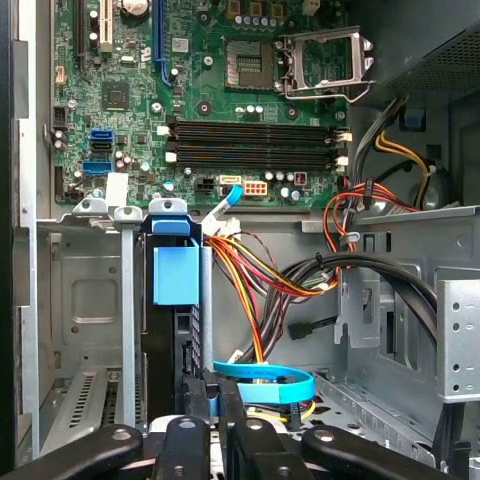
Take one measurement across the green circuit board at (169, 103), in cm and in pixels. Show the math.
True size ≈ 24.3 cm
Edge pixels: (53, 103), (345, 103)
Size in pixels = 345 − 53 = 292 px
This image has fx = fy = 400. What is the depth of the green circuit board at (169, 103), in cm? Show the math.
Distance = focal length × true size / size in pixels = 400 × 24.3 / 292 = 33.3 cm
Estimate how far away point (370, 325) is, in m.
0.299
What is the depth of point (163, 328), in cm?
18.3
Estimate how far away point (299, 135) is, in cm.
33.0
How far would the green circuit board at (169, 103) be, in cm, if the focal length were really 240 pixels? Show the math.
Distance = focal length × true size / size in pixels = 240 × 24.3 / 292 = 20.0 cm
